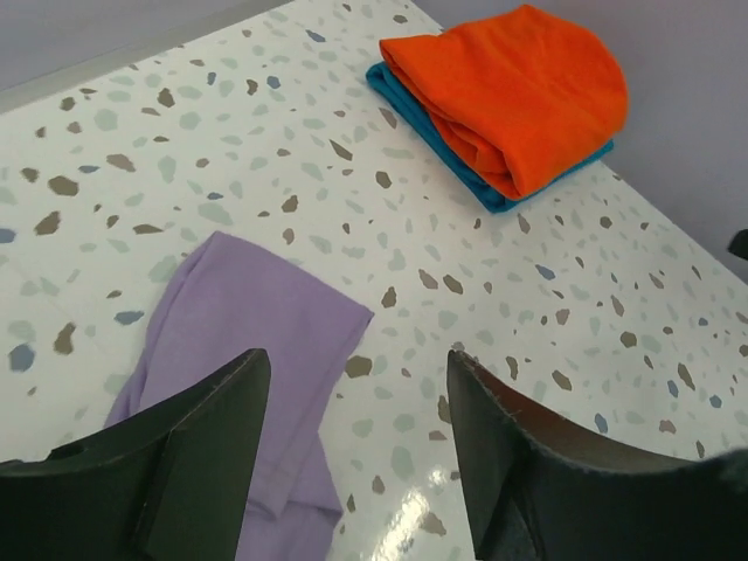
| forward reach from the fingertips to the lavender cloth located at (x=235, y=298) | 11.1 cm |
| fingertip-to-lavender cloth located at (x=235, y=298) lateral offset | 8.6 cm to the left |
